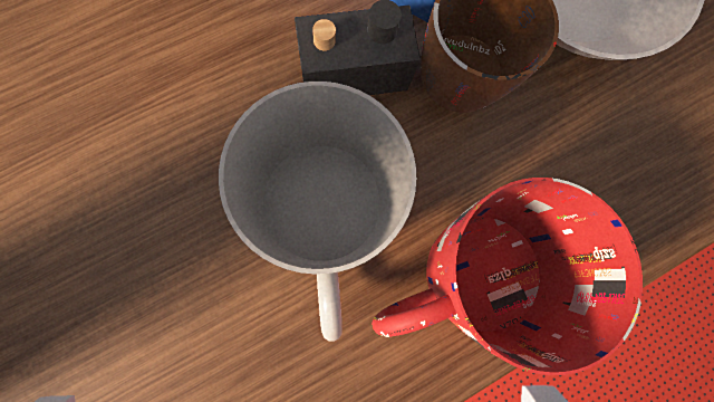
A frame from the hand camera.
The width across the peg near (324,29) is 1.2 cm.
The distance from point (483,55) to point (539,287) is 15.7 cm.
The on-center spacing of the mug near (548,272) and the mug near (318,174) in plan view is 11.0 cm.
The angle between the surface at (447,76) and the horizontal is 87°.
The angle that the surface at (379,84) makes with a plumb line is 0°.
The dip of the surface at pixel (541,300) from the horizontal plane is 83°.
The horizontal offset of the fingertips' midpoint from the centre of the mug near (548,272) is 10.7 cm.
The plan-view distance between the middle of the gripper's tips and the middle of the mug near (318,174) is 7.4 cm.
